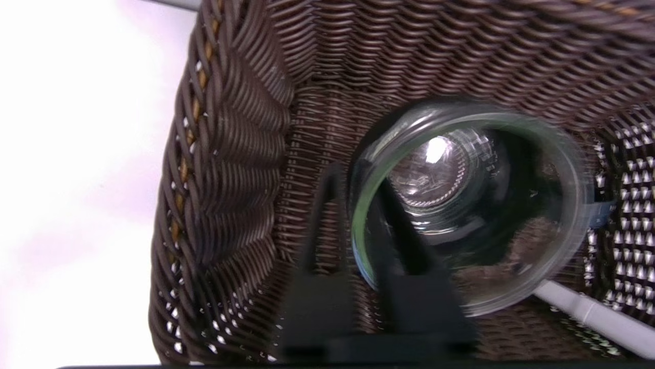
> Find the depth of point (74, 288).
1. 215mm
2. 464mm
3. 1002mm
1. 215mm
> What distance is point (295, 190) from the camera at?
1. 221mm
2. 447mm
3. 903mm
1. 221mm
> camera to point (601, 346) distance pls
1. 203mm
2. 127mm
1. 203mm
